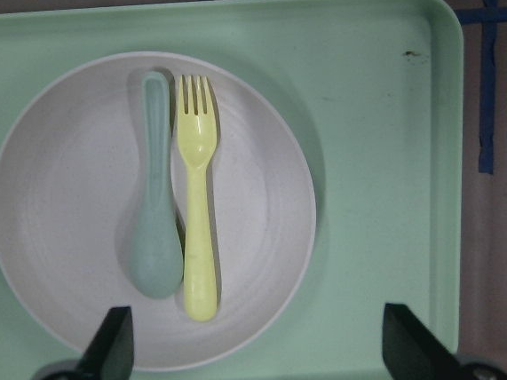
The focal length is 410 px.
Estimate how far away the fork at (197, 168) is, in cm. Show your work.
True size ~ 16.0 cm
Opposite edges: (197, 77), (197, 320)
Size in the image = 320 - 77 = 243 px
Distance from the camera = focal length * true size / size in the image = 410 * 16.0 / 243 = 27.0 cm
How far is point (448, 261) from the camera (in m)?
0.29
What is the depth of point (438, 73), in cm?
26.9
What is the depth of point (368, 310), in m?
0.29
